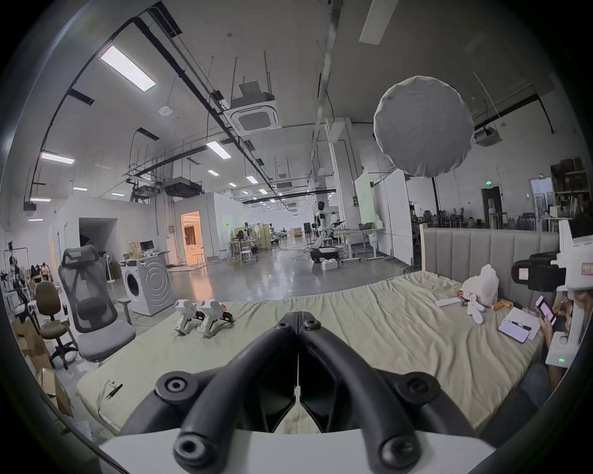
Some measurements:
How far is the surface at [343, 184] away from the surface at [195, 333]?
a) 9.64 meters
b) 15.12 meters
c) 6.14 meters
-> c)
From the camera, how far is the surface at [195, 333]?
a) 1.21 meters
b) 0.76 meters
-> b)
What's the depth of the surface at [343, 184] in this frame?
a) 5.94 meters
b) 0.71 meters
c) 1.44 meters
d) 2.93 meters
-> a)
Compare the depth of the surface at [341, 188] and the surface at [421, 183]; which is closer to the camera?
a) the surface at [421, 183]
b) the surface at [341, 188]
-> b)
how far away is the surface at [421, 183] from the surface at [181, 194]
a) 33.30 meters
b) 56.10 meters
c) 19.76 meters
d) 11.73 meters
-> d)
Looking at this photo, what's the depth of the surface at [181, 194]?
a) 6.20 meters
b) 28.99 meters
c) 13.41 meters
d) 62.68 meters
-> a)
If you stretched a string from the surface at [154, 262] straight to the surface at [381, 140], how long would it be?
a) 3.11 meters
b) 1.97 meters
-> a)
Looking at this photo, what's the depth of the surface at [154, 262]?
a) 4.02 meters
b) 2.02 meters
-> b)
